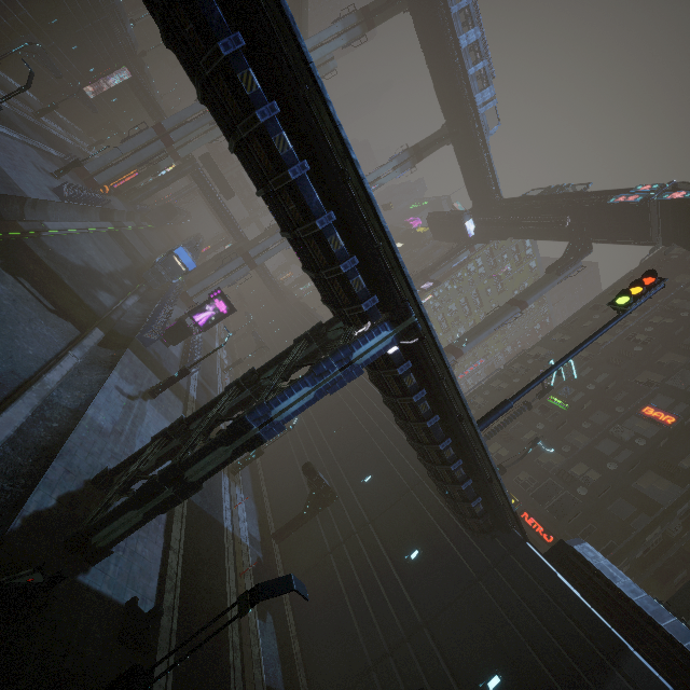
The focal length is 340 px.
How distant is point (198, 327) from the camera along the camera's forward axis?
27.7 m

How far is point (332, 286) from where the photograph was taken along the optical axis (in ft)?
33.9

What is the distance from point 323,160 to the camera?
27.7 ft

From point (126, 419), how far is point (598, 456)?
32168 mm

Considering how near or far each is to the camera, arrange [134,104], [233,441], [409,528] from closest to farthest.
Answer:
[233,441]
[409,528]
[134,104]

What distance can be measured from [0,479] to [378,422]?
21.3 metres

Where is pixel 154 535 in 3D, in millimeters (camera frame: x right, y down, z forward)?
(-7179, 7179, 13016)

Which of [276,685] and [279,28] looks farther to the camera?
[276,685]

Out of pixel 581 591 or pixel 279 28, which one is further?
pixel 581 591

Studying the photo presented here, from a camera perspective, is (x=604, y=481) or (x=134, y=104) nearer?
(x=604, y=481)

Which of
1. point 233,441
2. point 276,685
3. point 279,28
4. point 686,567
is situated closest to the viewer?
point 279,28

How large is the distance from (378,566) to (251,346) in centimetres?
4171

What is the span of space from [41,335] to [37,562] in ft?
38.1

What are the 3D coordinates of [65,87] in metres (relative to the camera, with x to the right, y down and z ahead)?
(-34.29, -31.51, 42.28)

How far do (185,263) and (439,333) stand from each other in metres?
51.1

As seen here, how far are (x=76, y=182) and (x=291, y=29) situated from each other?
123ft

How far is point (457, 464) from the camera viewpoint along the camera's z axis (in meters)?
13.8

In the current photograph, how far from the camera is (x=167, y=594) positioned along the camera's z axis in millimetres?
11789

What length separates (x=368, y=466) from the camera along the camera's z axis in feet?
79.8

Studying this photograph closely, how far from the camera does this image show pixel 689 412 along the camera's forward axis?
85.8 feet

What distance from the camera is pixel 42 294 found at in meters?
18.5

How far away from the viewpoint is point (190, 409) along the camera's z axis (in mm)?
23703

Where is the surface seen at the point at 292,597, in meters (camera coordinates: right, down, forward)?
(-2.95, 14.26, 19.45)
